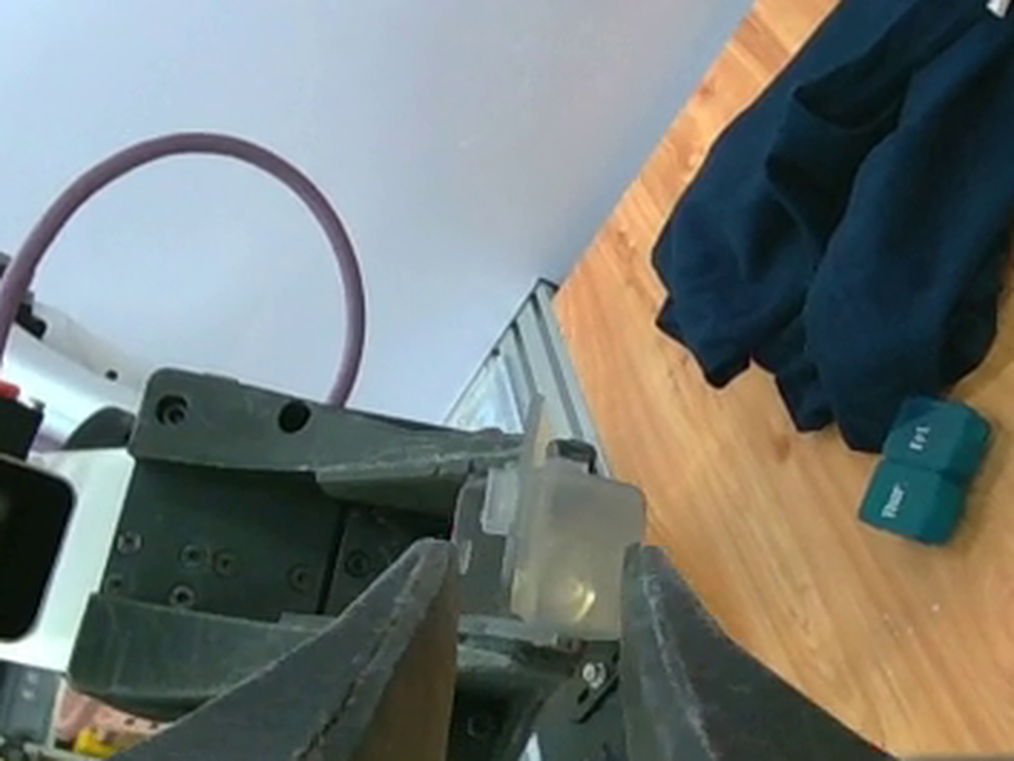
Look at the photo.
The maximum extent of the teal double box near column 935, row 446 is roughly 0.057 meters.
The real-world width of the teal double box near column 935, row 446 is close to 0.036 meters.
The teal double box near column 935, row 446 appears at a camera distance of 0.450 meters.
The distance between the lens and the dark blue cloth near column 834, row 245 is 0.493 meters.
